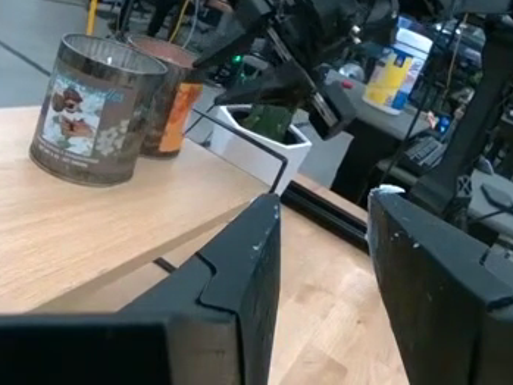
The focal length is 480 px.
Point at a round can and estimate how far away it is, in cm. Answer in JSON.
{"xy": [105, 83], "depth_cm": 31.1}
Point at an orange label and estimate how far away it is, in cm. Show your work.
Position in the image: (190, 90)
Edge pixels: (167, 150), (192, 84)
Size in pixels = sqrt((192 - 167)^2 + (150 - 84)^2) = 71 px
Real size: about 6.6 cm
Distance = focal length * real size / size in pixels = 480 * 6.6 / 71 = 44.6 cm
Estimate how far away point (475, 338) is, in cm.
6.0
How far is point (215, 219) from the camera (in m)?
0.368
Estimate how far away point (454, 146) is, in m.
0.726
